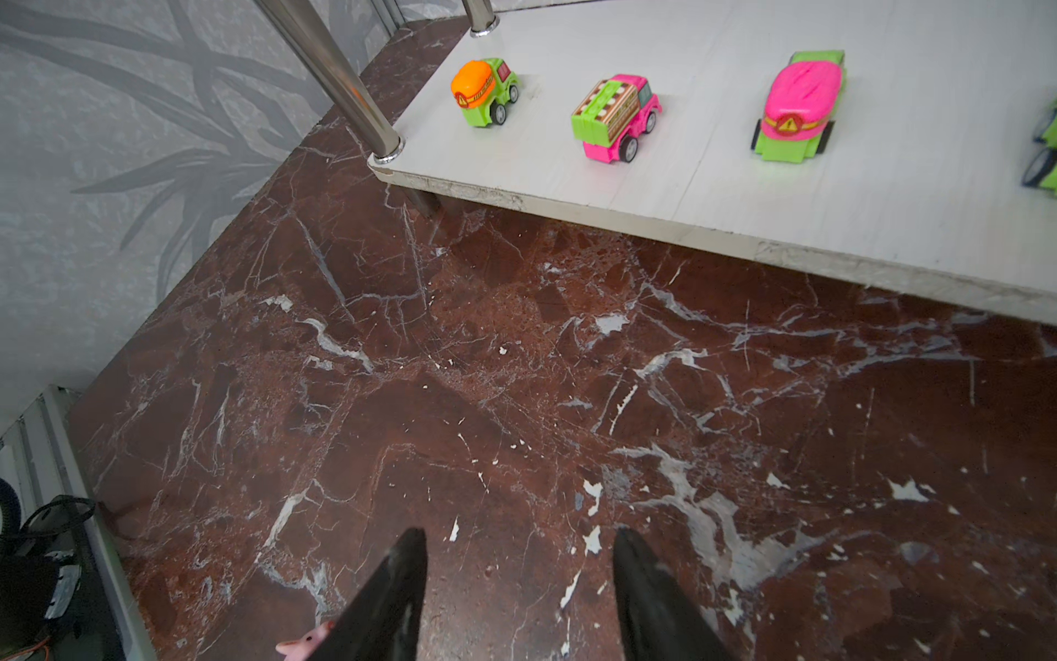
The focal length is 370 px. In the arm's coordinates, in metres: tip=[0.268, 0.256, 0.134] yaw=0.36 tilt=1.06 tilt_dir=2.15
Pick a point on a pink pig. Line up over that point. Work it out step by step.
Pink pig: at (310, 639)
Where the gripper would land: (596, 560)
Error right in the image ≈ -0.159 m
Error up in the image ≈ -0.034 m
Image right, in the arm's axes = (cos(yaw), sin(yaw)) = (cos(0.36), sin(0.36)) = (0.936, 0.352)
Image up, in the arm's axes = (-sin(yaw), cos(yaw)) = (-0.352, 0.936)
Move = error right × image right + error up × image up = -0.159 × (0.936, 0.352) + (-0.034) × (-0.352, 0.936) = (-0.137, -0.088) m
Goal = tip + move = (0.268, 0.256) + (-0.137, -0.088) = (0.131, 0.168) m
Length of the move = √((-0.137)² + (-0.088)²) = 0.163 m
Lined up already (within 0.02 m)? 0.163 ≥ 0.02, so no
